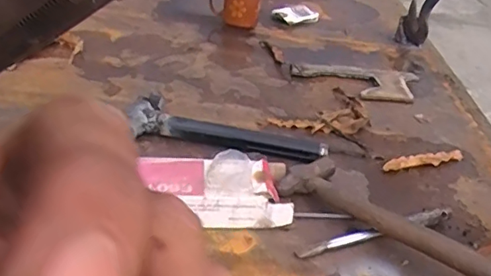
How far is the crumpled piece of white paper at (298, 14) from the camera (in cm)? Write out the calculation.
Edge pixels: (274, 17), (317, 12)
Actual span ≈ 9.5 cm
Span in the image = sqrt((317 - 274)^2 + (17 - 12)^2) = 43 px
Focal length ≈ 530 px
Distance = focal length * actual span / span in the image = 530 * 9.5 / 43 = 117.1 cm
